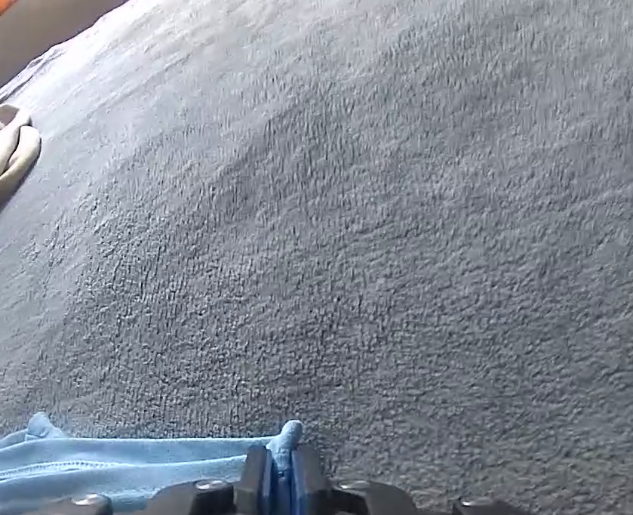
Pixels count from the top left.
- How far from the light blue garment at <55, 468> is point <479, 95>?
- 0.223 metres
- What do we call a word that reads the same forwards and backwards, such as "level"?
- Such a word is called a palindrome.
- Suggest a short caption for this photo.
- A piece of fabric is pinched above a wide, fuzzy blanket.
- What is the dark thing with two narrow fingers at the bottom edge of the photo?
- It is a gripper.
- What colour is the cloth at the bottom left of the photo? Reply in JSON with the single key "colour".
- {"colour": "light blue"}
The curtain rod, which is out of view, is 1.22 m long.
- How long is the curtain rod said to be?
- The curtain rod is said to be 1.22 m long.
